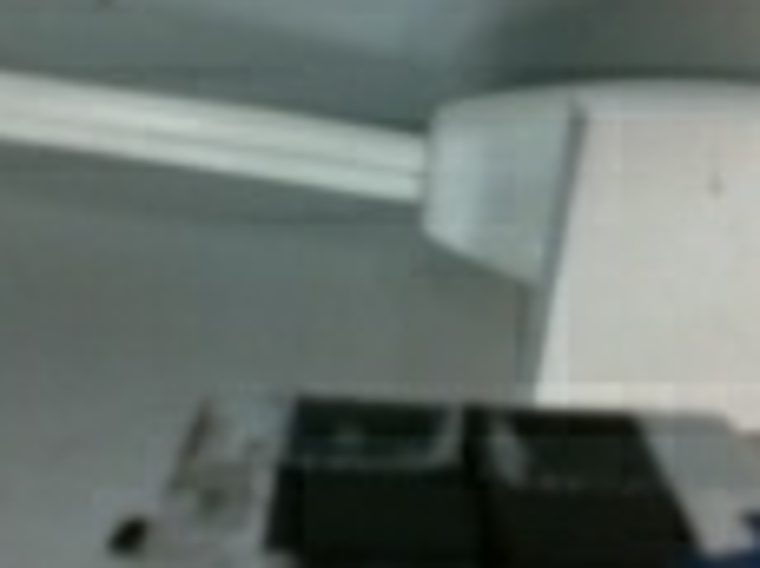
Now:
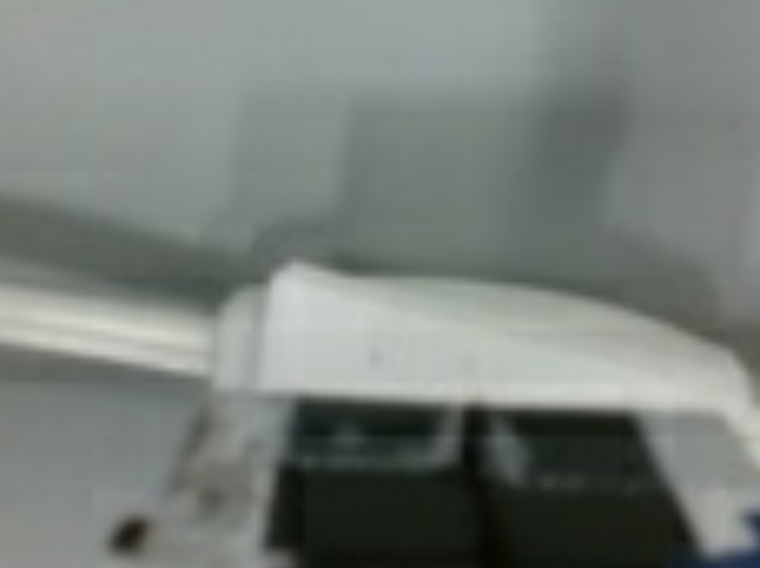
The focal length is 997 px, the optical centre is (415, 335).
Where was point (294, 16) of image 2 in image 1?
out of view
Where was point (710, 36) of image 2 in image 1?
out of view
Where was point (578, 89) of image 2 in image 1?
out of view
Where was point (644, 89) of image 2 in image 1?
out of view
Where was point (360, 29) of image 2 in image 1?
out of view
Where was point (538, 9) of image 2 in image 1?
out of view
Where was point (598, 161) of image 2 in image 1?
out of view
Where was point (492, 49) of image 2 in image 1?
out of view
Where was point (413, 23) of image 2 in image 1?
out of view
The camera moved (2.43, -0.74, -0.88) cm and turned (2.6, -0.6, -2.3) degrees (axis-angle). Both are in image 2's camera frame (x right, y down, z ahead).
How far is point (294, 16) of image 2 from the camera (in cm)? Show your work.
Same point in image 1: out of view, so can't triangulate
Estimated depth ~ 10.6 cm
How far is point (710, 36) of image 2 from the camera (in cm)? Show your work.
Same point in image 1: out of view, so can't triangulate
Estimated depth ~ 10.5 cm
